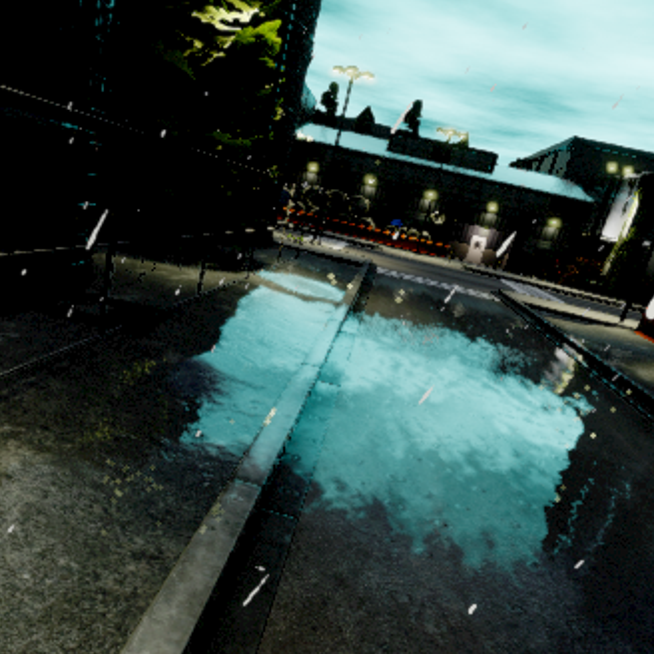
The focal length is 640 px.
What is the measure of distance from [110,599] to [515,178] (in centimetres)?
7090

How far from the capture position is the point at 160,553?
16.6ft

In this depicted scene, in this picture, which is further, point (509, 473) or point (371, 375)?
point (371, 375)

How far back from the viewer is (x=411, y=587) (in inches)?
207

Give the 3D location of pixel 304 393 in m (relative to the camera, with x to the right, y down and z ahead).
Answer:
(-0.34, 0.98, 9.05)

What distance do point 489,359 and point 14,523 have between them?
13930 millimetres

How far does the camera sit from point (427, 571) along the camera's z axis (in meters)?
5.59

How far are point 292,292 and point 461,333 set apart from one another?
541 cm

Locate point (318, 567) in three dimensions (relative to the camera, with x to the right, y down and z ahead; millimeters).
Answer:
(-72, 2047, 5186)

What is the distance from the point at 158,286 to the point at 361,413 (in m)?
7.68

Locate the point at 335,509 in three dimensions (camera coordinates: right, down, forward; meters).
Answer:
(0.09, 1.88, 6.35)

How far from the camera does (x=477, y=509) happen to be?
23.8ft

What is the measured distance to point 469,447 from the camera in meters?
9.42

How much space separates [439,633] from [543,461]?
5.44 meters

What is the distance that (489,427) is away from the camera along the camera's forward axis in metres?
10.7

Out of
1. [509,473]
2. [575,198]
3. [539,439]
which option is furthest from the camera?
[575,198]

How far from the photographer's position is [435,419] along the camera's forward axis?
1042 cm

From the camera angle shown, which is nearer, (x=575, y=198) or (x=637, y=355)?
(x=637, y=355)

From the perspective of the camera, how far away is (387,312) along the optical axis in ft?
69.2

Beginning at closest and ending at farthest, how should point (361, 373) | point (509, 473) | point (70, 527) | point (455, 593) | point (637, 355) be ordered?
point (70, 527), point (455, 593), point (509, 473), point (361, 373), point (637, 355)

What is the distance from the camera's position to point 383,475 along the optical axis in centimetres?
756

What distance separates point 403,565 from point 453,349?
469 inches

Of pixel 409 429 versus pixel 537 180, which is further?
pixel 537 180
